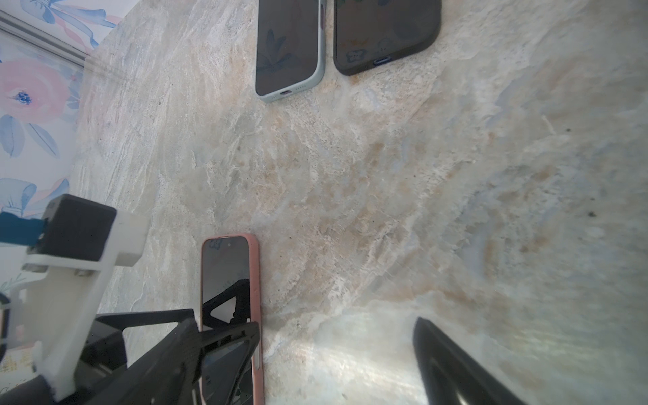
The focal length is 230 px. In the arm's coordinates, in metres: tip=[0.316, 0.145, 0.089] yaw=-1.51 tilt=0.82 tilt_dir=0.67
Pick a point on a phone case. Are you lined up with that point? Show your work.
Phone case: pixel (253, 243)
Going straight down, the gripper lands at: (362, 296)
Gap right in the picture ≈ -0.097 m
Gap up in the picture ≈ 0.035 m
Picture right, in the arm's axes = (cos(yaw), sin(yaw)) = (cos(-1.51), sin(-1.51)) = (0.061, -0.998)
Picture up, in the arm's axes = (-sin(yaw), cos(yaw)) = (0.998, 0.061)
Move = gap right * picture right + gap up * picture up = -0.097 * (0.061, -0.998) + 0.035 * (0.998, 0.061) = (0.029, 0.099) m
Target = tip + move = (0.316, 0.145) + (0.029, 0.099) = (0.345, 0.244) m
Length of the move = sqrt(0.029^2 + 0.099^2) = 0.103 m
Lined up (within 0.02 m)? 0.103 >= 0.02, so no
